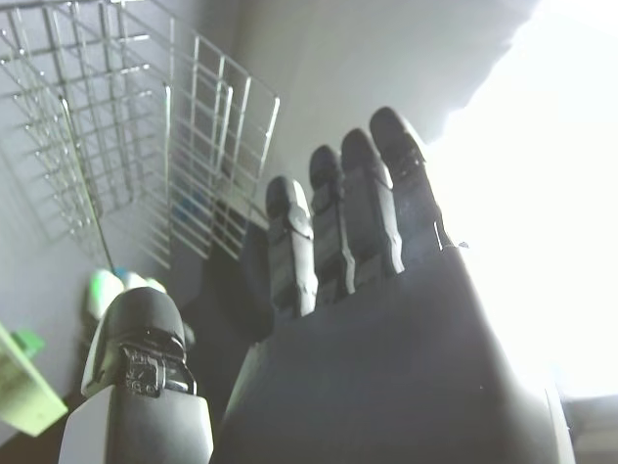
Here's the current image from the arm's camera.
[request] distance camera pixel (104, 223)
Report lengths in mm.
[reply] 407 mm
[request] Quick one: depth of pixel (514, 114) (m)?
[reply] 0.313 m
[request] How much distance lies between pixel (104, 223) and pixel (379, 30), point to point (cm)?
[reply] 38.6 cm
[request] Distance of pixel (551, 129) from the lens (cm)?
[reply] 30.8 cm
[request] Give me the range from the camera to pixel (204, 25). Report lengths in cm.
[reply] 32.6 cm
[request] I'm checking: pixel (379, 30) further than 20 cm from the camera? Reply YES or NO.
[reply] YES
